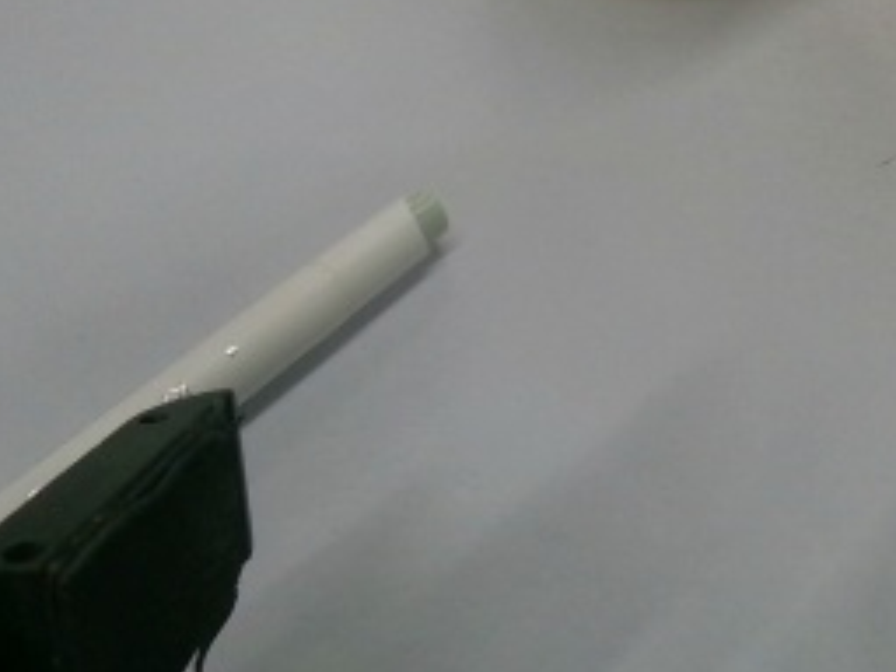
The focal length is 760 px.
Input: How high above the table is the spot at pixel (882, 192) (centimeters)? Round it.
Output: 0 cm
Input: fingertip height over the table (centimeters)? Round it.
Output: 3 cm
